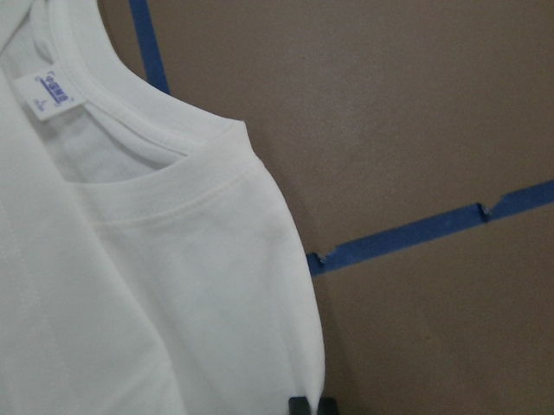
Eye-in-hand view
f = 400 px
From where this photo was taken, how far away is the spot at pixel [386, 118]?
(A) 12.8cm (B) 31.2cm (C) 20.0cm (D) 48.7cm
C
depth of the spot at pixel [228, 199]
(A) 40.1cm (B) 18.2cm (C) 193.2cm (D) 88.0cm
B
Distance from camera to the spot at pixel [76, 268]: does it exceed 9cm?
(A) No (B) Yes
B
Depth-wise, the spot at pixel [406, 233] or the spot at pixel [127, 64]: which comes first?
(A) the spot at pixel [127, 64] (B) the spot at pixel [406, 233]
B
What's the z-distance of the spot at pixel [537, 386] from the camera?
(A) 15.9cm (B) 22.5cm (C) 11.2cm (D) 7.9cm
A
Quick one: depth of the spot at pixel [363, 170]?
(A) 19.1cm (B) 29.4cm
A
Calculate the distance from the spot at pixel [386, 118] to the spot at pixel [228, 199].
(A) 8.8cm (B) 5.8cm (C) 3.9cm
A
